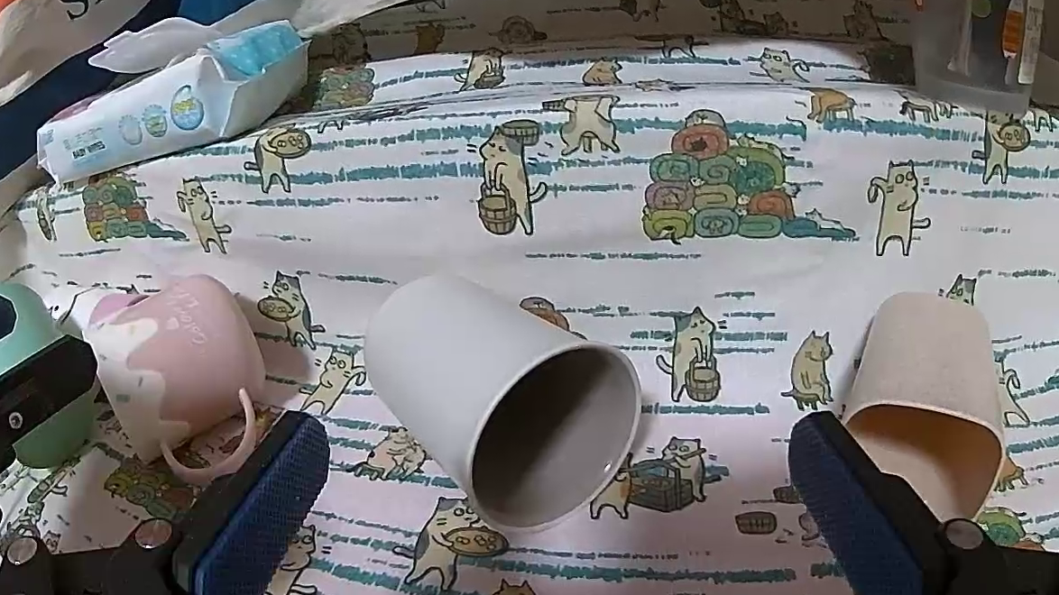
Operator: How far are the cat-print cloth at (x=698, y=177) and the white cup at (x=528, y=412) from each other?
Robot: Around 14.0 centimeters.
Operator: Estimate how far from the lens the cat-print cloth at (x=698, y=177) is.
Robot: Around 25.3 centimeters.
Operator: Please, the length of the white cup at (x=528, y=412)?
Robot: Around 12.7 centimeters.
